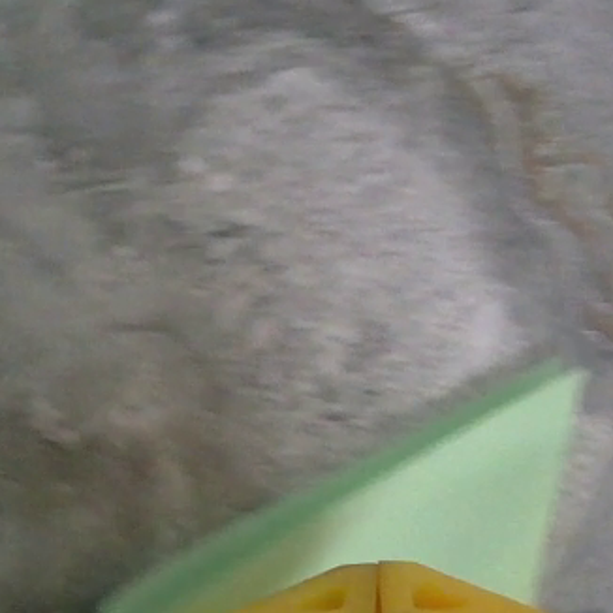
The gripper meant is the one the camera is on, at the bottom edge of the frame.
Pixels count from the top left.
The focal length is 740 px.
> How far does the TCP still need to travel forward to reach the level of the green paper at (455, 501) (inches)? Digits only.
1.4
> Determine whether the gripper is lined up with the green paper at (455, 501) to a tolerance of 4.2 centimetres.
yes
